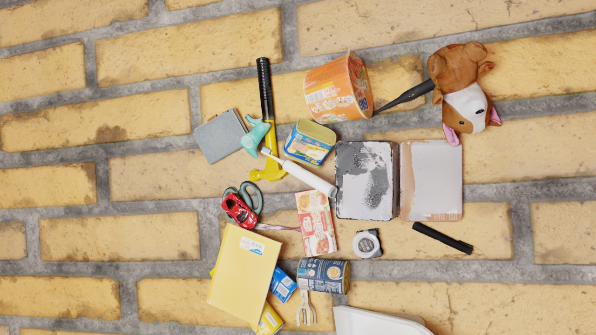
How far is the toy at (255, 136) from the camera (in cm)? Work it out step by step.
Edge pixels: (261, 118), (246, 152)
Physical size ~ 8.8 cm
Size in the image = sqrt((261 - 246)**2 + (152 - 118)**2) = 37 px
Focal length ~ 430 px
Depth = focal length * physical size / size in the image = 430 * 8.8 / 37 = 102.3 cm
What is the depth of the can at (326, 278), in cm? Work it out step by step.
Edge pixels: (297, 273), (349, 278)
Physical size ~ 12.2 cm
Size in the image = sqrt((349 - 297)**2 + (278 - 273)**2) = 52 px
Depth = focal length * physical size / size in the image = 430 * 12.2 / 52 = 100.9 cm
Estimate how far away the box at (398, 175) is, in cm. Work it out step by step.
Edge pixels: (335, 180), (463, 180)
Physical size ~ 27.4 cm
Size in the image = 463 - 335 = 128 px
Depth = focal length * physical size / size in the image = 430 * 27.4 / 128 = 92.0 cm
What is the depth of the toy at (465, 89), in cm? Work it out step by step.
Edge pixels: (443, 46), (457, 145)
Physical size ~ 20.0 cm
Size in the image = sqrt((457 - 443)**2 + (145 - 46)**2) = 100 px
Depth = focal length * physical size / size in the image = 430 * 20.0 / 100 = 86.0 cm
